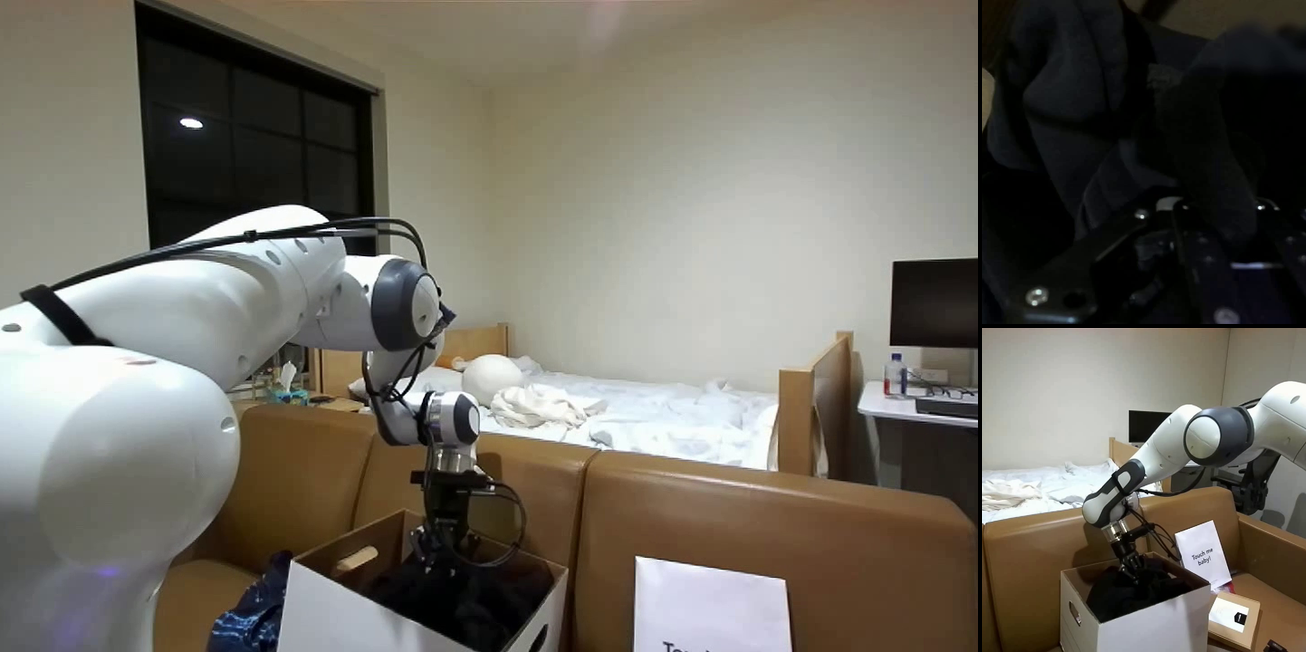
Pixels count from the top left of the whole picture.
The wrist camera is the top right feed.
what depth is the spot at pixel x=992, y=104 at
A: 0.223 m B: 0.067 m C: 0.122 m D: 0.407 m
A: 0.223 m

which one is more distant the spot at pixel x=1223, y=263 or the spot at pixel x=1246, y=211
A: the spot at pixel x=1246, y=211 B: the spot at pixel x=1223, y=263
A: the spot at pixel x=1246, y=211

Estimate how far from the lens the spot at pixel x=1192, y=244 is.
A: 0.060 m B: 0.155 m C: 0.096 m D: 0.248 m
C: 0.096 m

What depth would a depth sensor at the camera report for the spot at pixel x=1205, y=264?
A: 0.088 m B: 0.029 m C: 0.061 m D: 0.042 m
A: 0.088 m

